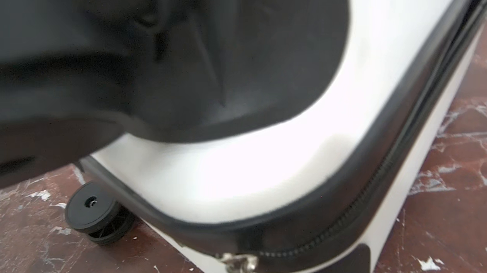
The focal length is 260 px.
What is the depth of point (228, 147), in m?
0.077
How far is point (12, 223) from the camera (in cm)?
36.8
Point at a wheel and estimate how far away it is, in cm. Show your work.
Location: (96, 214)
Edges: (72, 195), (121, 237)
Size in pixels = √((121 - 72)² + (237 - 195)²) = 65 px
Actual size ≈ 6.8 cm
Depth = focal length × actual size / size in pixels = 260 × 6.8 / 65 = 27.2 cm
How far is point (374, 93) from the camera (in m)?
0.081
